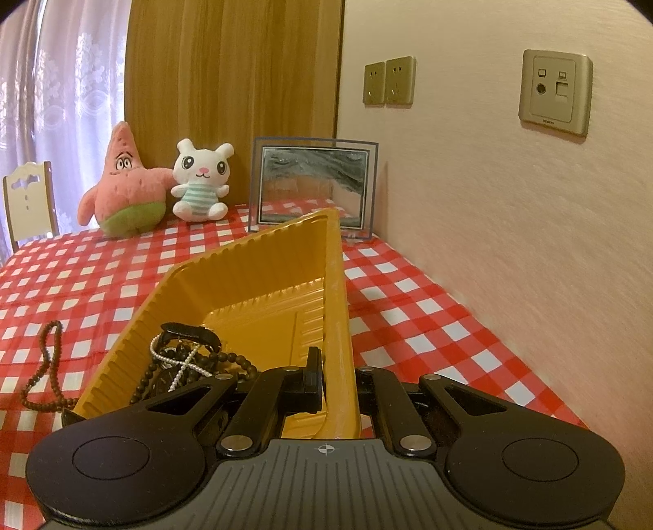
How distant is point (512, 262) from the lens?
0.968 feet

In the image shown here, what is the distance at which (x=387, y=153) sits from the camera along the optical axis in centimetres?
51.0

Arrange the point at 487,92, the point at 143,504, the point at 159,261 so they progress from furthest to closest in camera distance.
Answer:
the point at 159,261
the point at 487,92
the point at 143,504

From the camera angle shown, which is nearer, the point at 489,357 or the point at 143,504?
the point at 143,504

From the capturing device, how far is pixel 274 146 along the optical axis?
0.493 meters

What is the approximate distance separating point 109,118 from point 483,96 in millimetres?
1597

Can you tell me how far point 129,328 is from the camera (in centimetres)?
22.1

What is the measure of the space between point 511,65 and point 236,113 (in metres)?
0.570

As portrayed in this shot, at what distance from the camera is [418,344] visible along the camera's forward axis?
0.314 metres

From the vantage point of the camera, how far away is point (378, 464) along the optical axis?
0.050 m

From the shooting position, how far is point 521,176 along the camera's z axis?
0.262 m

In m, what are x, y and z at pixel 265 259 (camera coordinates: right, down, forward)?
(-0.057, -0.020, 0.289)

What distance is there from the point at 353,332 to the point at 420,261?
202 mm

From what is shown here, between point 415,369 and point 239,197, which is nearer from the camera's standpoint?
point 415,369

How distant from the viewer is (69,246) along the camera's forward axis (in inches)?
19.45

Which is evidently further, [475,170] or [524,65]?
[475,170]

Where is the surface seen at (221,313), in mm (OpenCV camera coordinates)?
(-107, 35, 303)

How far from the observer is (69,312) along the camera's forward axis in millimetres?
322

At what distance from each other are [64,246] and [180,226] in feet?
0.977

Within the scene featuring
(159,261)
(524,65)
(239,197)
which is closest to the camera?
(524,65)

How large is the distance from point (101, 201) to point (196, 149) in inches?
9.73

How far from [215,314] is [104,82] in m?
1.546

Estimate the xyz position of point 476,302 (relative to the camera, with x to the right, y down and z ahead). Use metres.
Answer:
(0.198, 0.029, 0.357)
